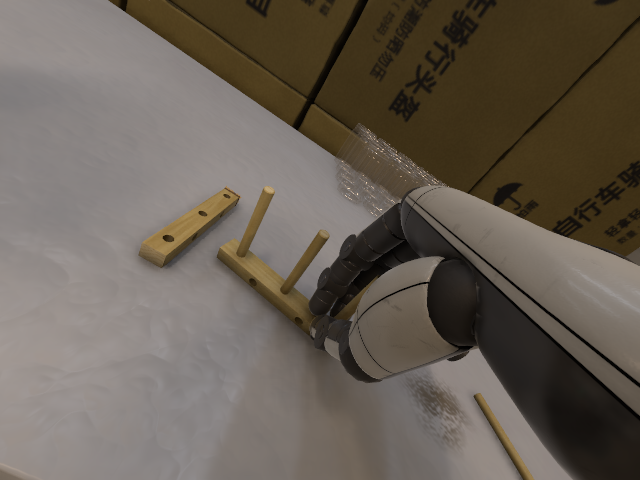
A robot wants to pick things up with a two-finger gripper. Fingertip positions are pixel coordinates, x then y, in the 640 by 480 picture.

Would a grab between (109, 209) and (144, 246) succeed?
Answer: No

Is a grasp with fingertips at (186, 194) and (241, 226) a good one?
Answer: Yes

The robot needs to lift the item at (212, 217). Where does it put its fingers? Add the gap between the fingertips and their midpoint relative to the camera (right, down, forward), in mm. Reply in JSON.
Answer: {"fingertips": [[180, 210], [218, 233]], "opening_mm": 43, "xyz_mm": [-121, -18, 269]}

